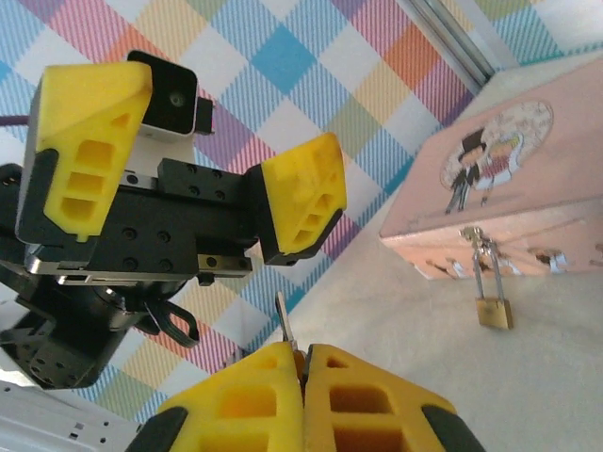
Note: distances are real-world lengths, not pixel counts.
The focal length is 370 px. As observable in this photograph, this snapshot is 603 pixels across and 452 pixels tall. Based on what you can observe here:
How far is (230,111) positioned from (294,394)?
0.641 meters

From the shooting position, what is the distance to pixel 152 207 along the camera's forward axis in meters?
0.184

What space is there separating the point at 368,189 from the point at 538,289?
43.8cm

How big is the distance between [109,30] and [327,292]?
21.74 inches

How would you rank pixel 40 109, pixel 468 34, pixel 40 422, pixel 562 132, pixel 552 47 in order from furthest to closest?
pixel 468 34
pixel 552 47
pixel 40 422
pixel 562 132
pixel 40 109

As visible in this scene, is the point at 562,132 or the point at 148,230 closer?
the point at 148,230

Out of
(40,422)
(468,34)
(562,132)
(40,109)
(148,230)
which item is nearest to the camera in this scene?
(40,109)

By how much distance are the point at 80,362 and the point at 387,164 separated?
62.7cm

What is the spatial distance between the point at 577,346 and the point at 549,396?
0.145 feet

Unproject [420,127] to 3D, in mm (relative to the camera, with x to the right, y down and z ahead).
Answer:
(245, -198, 733)

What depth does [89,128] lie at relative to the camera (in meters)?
0.108

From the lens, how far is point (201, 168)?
0.213m

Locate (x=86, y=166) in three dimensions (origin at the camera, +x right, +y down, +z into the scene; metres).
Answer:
(-0.066, -0.019, 0.115)

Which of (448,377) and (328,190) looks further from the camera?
(448,377)

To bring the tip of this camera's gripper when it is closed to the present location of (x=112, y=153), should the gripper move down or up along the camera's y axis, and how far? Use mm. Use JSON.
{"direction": "up", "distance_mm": 59}

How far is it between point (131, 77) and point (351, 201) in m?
0.647

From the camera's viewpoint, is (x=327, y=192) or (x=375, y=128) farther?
(x=375, y=128)

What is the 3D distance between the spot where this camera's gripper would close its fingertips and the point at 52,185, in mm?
94

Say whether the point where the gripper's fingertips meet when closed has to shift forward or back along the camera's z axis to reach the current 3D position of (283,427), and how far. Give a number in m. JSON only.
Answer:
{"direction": "back", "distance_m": 0.035}

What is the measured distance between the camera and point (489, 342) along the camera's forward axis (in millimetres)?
335

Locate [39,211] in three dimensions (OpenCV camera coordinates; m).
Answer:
(-0.083, -0.005, 0.117)

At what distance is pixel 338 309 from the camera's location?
22.23 inches

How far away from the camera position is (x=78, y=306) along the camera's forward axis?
0.788ft

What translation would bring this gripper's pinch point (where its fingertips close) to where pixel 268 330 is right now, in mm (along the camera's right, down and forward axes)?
(-60, 181, 676)

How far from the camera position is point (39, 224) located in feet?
0.394

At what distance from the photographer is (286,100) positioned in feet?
2.190

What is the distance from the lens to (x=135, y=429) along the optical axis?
41.8 cm
